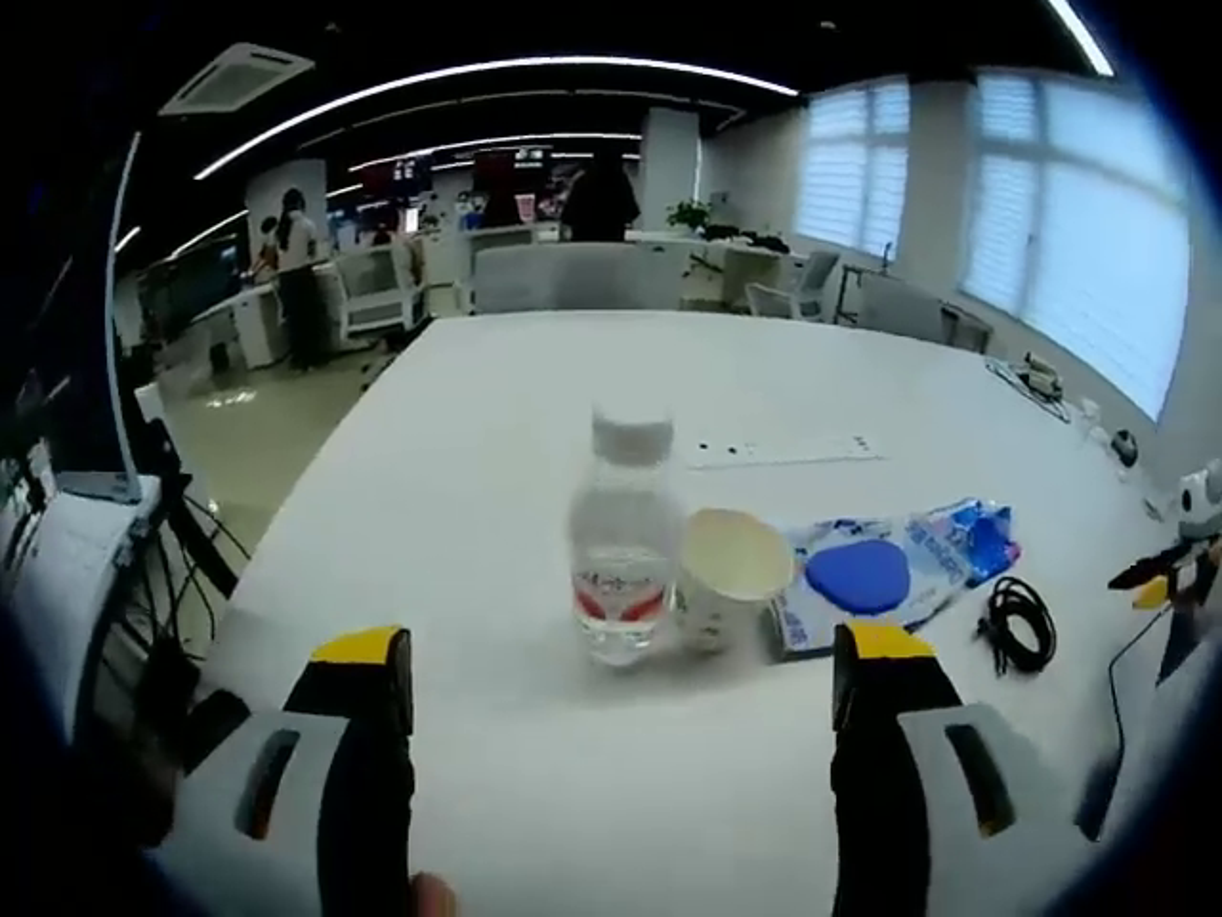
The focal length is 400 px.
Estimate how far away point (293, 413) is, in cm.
204.2
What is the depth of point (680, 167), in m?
4.626
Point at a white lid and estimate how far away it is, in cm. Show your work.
Pixel: (634, 434)
Edge pixels: (592, 433), (673, 433)
Apparent size = 673 - 592 = 81 px
True size ≈ 3.0 cm
Distance from the camera = focal length × true size / apparent size = 400 × 3.0 / 81 = 14.8 cm
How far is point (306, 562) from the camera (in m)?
0.274
